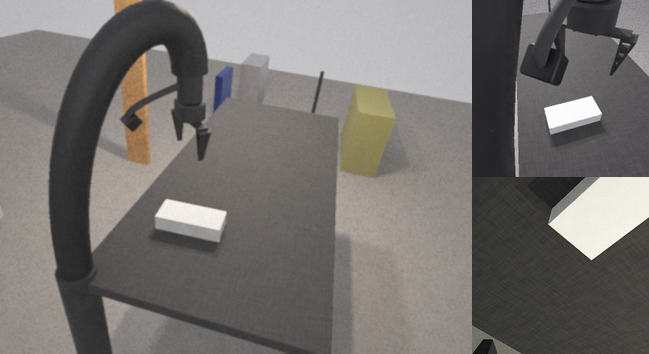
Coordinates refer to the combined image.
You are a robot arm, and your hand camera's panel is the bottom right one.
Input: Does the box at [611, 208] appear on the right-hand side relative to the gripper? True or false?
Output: True.
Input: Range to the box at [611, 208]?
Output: 13.6 inches.
